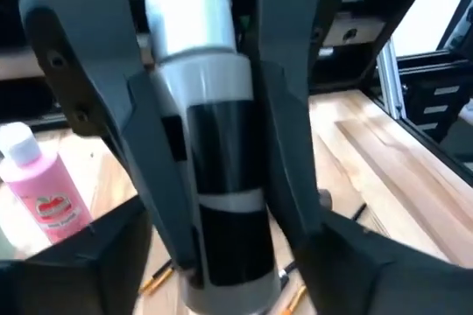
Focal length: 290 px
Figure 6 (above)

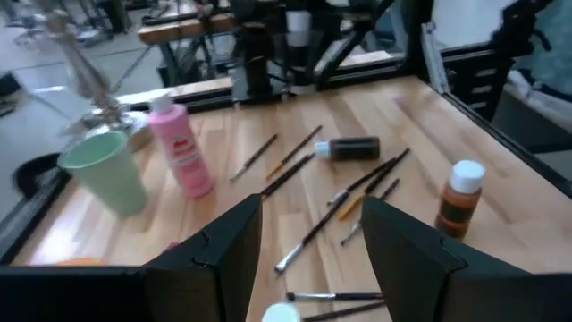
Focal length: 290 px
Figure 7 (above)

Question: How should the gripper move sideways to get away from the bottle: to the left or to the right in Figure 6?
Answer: right

